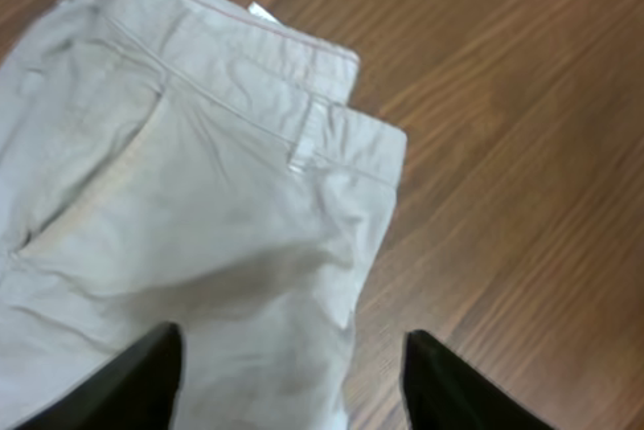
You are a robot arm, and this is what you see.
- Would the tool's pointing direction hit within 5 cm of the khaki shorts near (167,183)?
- No
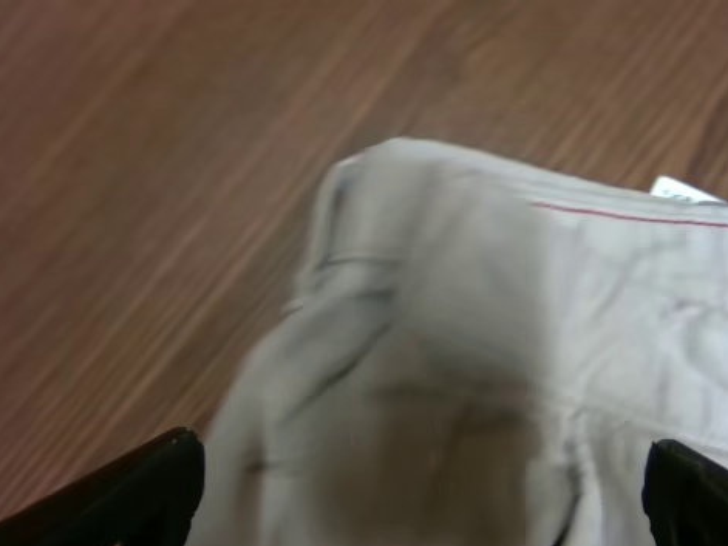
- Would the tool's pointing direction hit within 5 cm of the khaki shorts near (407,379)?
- Yes
